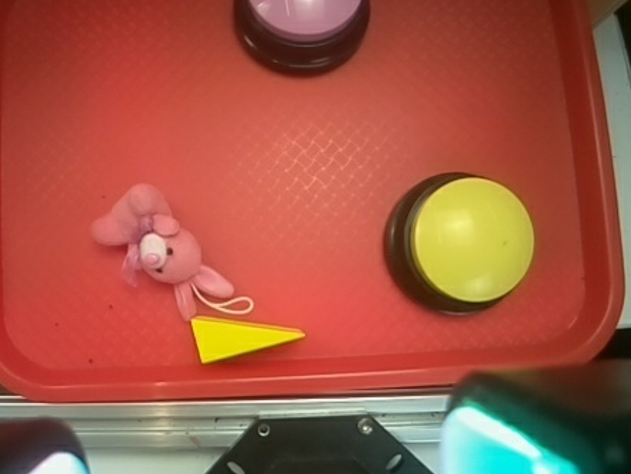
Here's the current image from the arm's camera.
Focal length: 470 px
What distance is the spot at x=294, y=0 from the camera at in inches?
11.5

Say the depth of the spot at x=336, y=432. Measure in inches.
10.8

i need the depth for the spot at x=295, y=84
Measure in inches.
12.3

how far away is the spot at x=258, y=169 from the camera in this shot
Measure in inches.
11.9

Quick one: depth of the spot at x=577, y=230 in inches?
12.6

